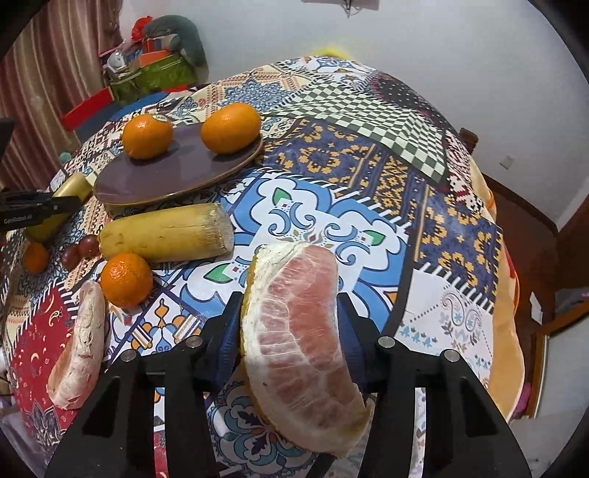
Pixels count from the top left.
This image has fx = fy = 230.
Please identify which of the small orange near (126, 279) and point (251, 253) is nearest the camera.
The small orange near (126, 279)

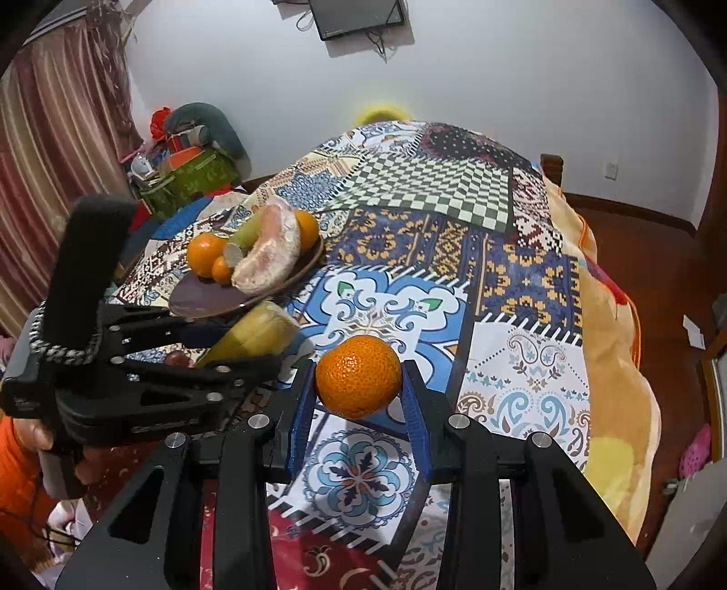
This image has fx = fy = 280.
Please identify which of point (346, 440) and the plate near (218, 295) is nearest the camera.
Point (346, 440)

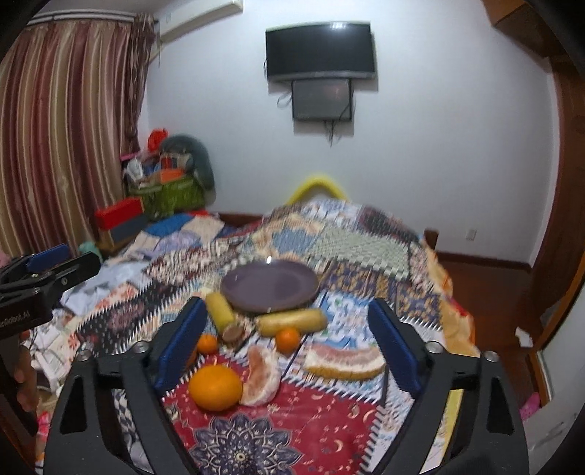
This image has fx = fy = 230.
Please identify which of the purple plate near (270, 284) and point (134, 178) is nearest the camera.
The purple plate near (270, 284)

